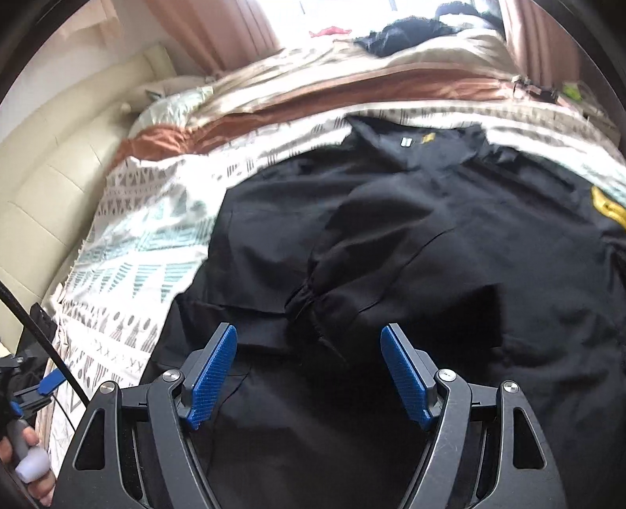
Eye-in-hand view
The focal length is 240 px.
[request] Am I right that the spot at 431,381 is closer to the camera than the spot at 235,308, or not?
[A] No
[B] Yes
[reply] [B] Yes
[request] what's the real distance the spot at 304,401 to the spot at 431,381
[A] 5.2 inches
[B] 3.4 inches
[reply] [A] 5.2 inches
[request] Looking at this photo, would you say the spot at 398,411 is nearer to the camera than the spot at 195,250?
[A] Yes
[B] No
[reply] [A] Yes
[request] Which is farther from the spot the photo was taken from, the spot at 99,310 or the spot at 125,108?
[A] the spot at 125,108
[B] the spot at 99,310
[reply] [A] the spot at 125,108
